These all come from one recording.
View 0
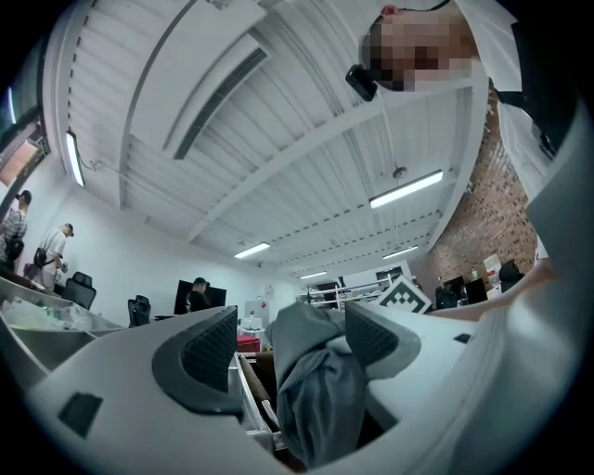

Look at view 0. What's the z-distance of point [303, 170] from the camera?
The depth of point [303, 170] is 1.87m.

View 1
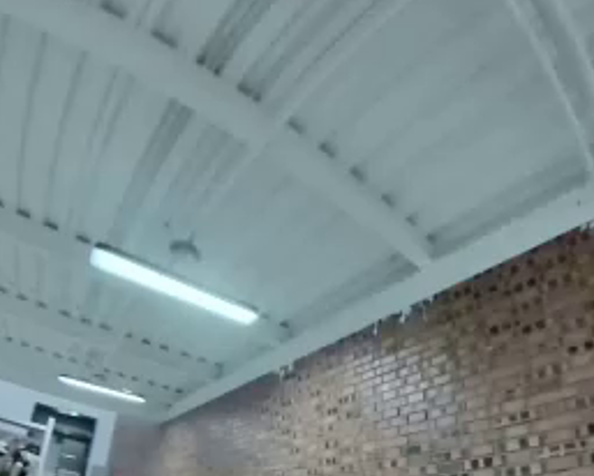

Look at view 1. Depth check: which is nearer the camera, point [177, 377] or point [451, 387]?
The nearer to the camera, of point [177, 377] and point [451, 387], is point [451, 387].

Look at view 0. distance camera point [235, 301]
The estimated depth of point [235, 301] from the camera is 3.74m.

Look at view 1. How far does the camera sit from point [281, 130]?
Point [281, 130] has a depth from the camera of 1.93m.

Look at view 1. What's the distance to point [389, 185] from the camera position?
The camera is separated from point [389, 185] by 2.20m.

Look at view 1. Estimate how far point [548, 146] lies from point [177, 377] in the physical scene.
The distance of point [177, 377] from point [548, 146] is about 4.71m.

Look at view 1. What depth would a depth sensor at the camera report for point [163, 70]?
The camera sees point [163, 70] at a depth of 1.61m.

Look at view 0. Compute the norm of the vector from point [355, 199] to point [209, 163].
Point [355, 199] and point [209, 163] are 2.42m apart.

